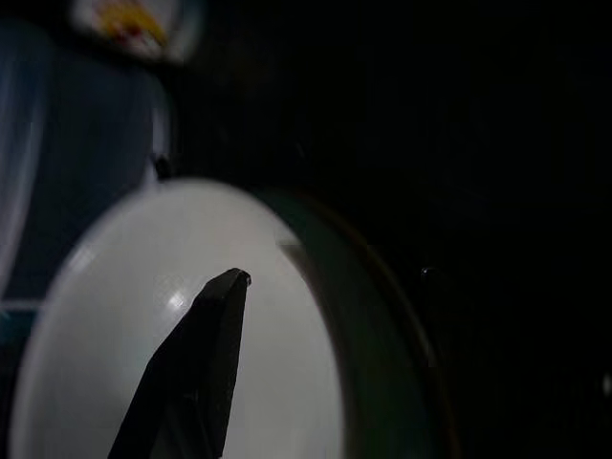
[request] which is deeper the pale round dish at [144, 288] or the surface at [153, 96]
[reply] surface at [153, 96]
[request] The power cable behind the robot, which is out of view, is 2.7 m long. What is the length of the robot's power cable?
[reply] The power cable is 2.7 m long.
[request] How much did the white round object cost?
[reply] The photo gives no way to tell its price.
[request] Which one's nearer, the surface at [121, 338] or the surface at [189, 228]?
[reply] surface at [189, 228]
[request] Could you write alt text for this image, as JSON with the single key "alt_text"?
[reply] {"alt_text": "Dark, blurry view of a black gripper finger in front of a white, plate-like round object, with a dark green rounded shape behind it."}
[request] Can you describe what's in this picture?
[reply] A dim, blurry close-up shows a white round object like a plate beside a dark green rounded one, with a black pointed gripper finger in front and a very dark area to the right.
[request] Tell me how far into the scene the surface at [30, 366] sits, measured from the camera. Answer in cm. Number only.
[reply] 17.6
